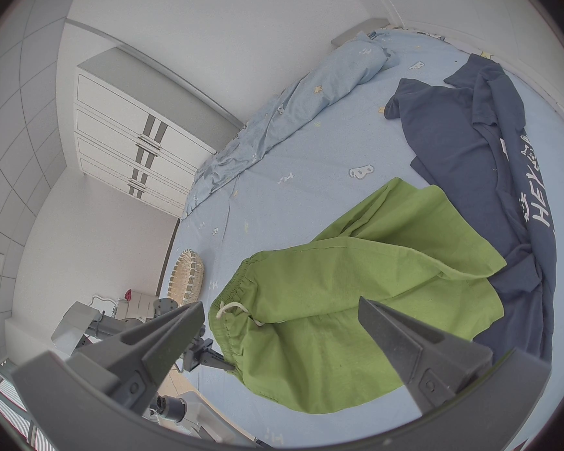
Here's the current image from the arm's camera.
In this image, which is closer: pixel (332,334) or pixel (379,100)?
Pixel (332,334).
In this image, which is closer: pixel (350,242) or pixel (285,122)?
Pixel (350,242).
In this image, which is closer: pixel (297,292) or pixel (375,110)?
Pixel (297,292).
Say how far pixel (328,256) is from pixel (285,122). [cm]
55.2 cm.
